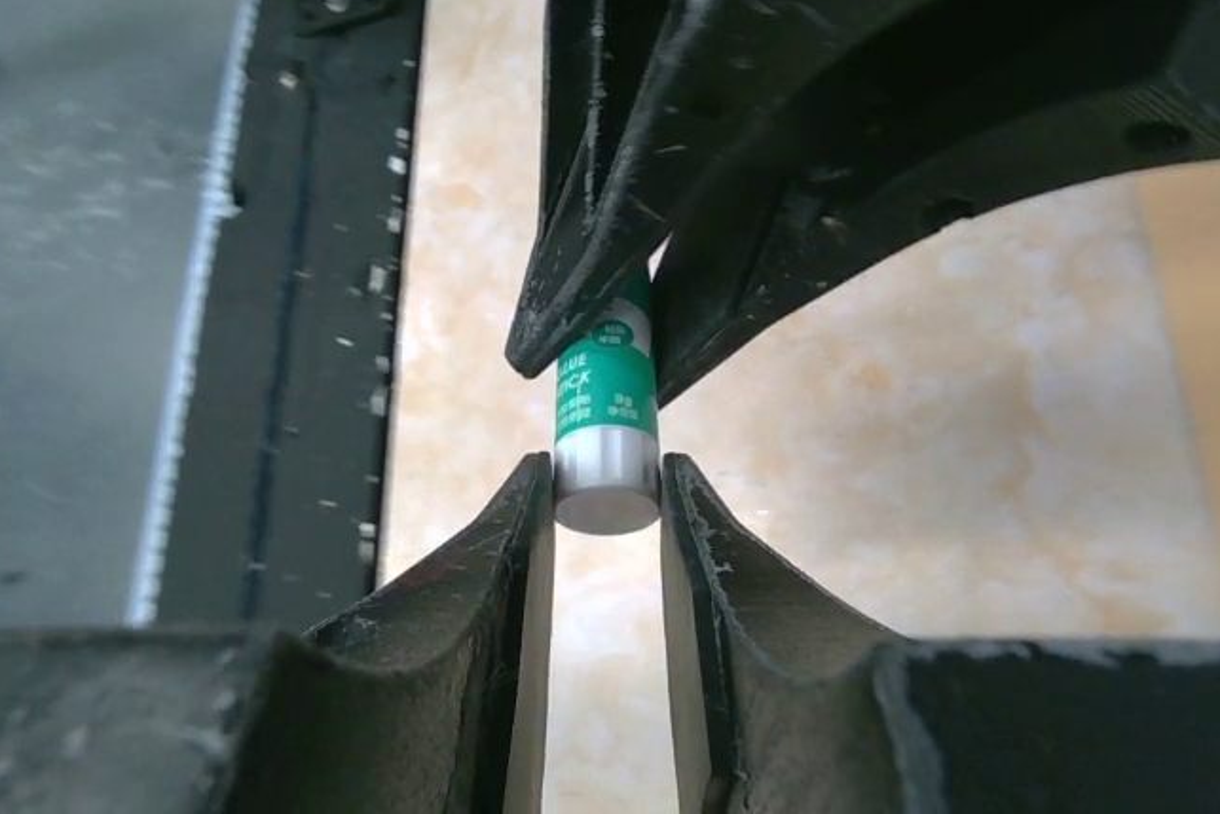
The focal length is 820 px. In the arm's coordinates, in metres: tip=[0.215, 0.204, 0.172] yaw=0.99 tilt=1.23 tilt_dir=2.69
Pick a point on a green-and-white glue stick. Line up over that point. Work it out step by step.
Green-and-white glue stick: at (608, 448)
Spot straight below the gripper: (612, 477)
Error right in the image ≈ 0.002 m
Error up in the image ≈ 0.004 m
Image right, in the arm's axes = (cos(yaw), sin(yaw)) = (cos(0.99), sin(0.99)) = (0.549, 0.836)
Image up, in the arm's axes = (-sin(yaw), cos(yaw)) = (-0.836, 0.549)
Move = error right * image right + error up * image up = 0.002 * (0.549, 0.836) + 0.004 * (-0.836, 0.549) = (-0.002, 0.004) m
New position = tip + move = (0.215, 0.204) + (-0.002, 0.004) = (0.213, 0.208) m
Distance to move = sqrt((-0.002)^2 + 0.004^2) = 0.004 m
Lined up before moving (within 0.02 m)? 0.004 < 0.02, so yes
